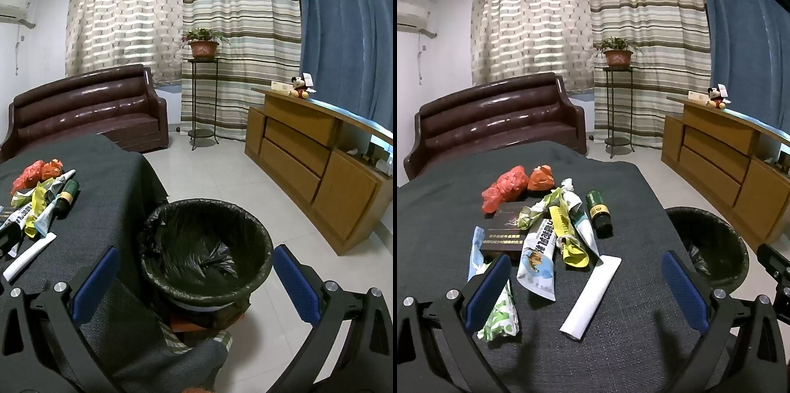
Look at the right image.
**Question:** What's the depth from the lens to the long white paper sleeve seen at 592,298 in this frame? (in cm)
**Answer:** About 12.9 centimetres.

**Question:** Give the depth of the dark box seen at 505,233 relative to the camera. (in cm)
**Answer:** About 17.8 centimetres.

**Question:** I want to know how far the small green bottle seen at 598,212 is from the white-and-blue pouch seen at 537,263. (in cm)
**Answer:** About 8.8 centimetres.

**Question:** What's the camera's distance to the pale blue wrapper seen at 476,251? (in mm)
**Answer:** About 164 millimetres.

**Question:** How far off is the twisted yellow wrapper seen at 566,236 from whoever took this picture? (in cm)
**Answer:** About 17.2 centimetres.

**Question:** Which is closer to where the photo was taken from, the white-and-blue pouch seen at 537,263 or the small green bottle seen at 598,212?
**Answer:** The white-and-blue pouch.

